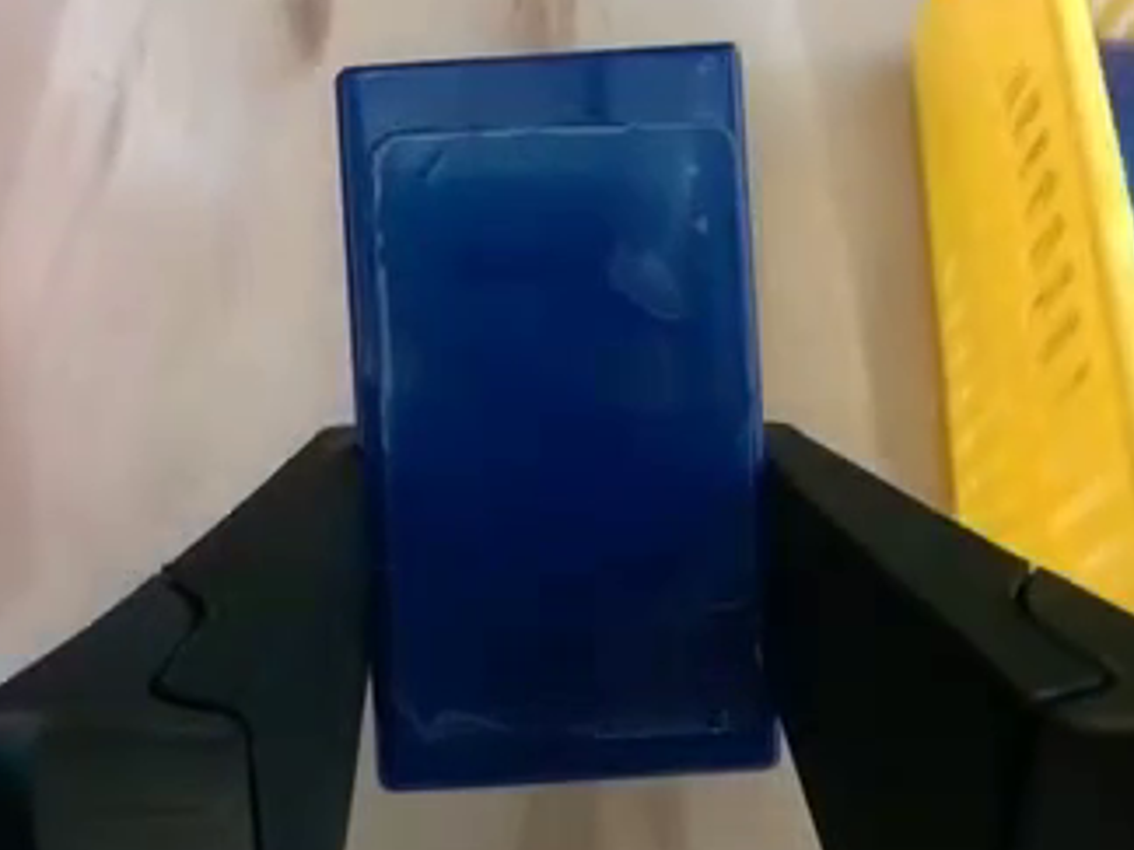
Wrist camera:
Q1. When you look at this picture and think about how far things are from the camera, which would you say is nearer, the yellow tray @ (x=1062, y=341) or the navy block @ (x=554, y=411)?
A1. navy block

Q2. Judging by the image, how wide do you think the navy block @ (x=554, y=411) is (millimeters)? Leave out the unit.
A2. 32

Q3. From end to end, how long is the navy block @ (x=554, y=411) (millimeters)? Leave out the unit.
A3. 61

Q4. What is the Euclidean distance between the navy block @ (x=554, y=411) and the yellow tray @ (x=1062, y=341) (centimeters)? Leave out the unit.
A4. 7.5

